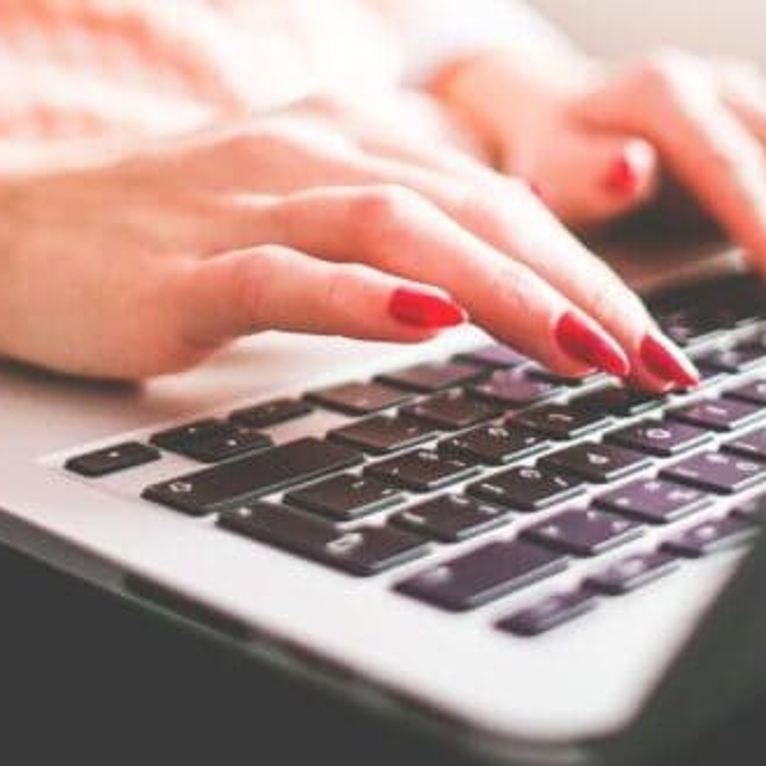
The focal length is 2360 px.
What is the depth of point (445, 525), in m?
0.461
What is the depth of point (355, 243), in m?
0.534
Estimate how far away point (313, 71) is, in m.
0.755
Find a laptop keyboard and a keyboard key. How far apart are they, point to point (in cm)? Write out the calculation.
Laptop keyboard: pixel (527, 464), depth: about 49.5 cm
Keyboard key: pixel (252, 476), depth: about 49.0 cm
Gap across the image: about 5.8 cm
Depth gap = 49.5 - 49.0 = 0.5 cm
Distance = sqrt(gap across the image^2 + depth gap^2) = sqrt(5.8^2 + 0.5^2) = 5.8 cm
